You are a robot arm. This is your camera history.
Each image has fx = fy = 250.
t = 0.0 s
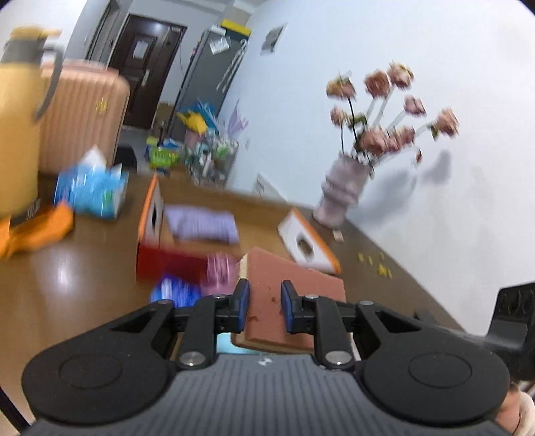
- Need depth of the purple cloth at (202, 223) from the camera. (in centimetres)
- 44.0 centimeters
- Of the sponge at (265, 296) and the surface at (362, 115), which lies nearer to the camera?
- the sponge at (265, 296)
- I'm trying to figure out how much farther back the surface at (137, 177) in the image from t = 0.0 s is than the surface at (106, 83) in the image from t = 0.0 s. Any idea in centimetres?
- 22.0 centimeters
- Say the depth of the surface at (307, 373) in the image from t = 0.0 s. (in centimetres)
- 5.4 centimeters
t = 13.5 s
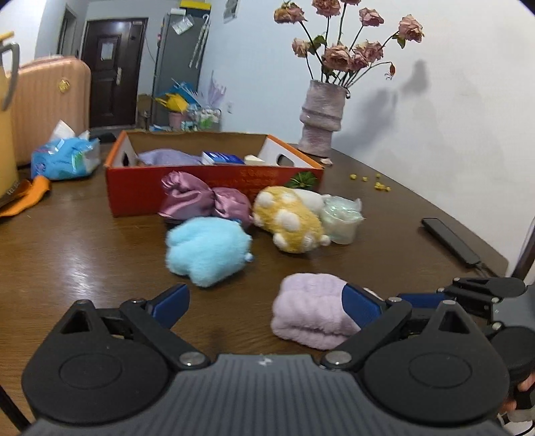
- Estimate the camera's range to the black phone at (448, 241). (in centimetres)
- 39.2 centimeters
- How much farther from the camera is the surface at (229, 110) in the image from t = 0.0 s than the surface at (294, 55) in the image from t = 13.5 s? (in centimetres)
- 142.0 centimeters
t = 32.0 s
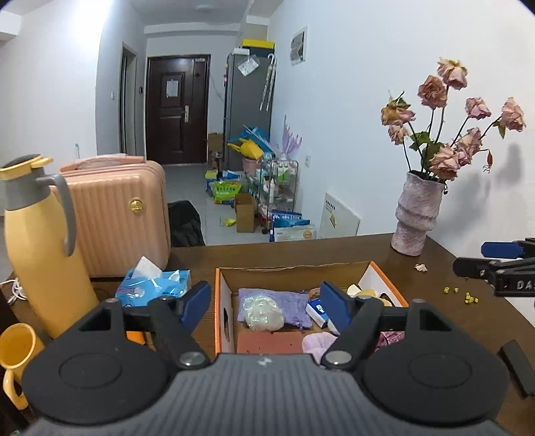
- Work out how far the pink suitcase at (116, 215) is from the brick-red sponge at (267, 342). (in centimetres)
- 34.9 centimeters
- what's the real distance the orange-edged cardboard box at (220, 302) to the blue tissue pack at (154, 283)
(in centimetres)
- 12.5 centimeters
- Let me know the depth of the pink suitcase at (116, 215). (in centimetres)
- 41.1 centimeters
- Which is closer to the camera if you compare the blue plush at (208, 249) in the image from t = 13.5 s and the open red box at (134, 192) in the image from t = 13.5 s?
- the blue plush
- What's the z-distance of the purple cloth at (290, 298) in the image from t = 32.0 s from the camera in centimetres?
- 44.0 centimeters
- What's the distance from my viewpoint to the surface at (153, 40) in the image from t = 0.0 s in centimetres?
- 313.5 centimeters
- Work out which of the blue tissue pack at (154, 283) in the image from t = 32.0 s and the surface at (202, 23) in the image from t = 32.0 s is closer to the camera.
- the blue tissue pack at (154, 283) in the image from t = 32.0 s
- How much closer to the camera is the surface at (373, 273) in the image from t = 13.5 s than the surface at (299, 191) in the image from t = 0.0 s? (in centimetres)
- 103.8 centimeters
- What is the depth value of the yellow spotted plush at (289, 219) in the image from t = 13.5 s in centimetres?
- 27.3 centimeters
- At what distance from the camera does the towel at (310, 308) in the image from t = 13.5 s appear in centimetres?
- 17.1 centimeters
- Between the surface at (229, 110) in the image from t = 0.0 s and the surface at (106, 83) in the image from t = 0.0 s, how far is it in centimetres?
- 237.9 centimeters
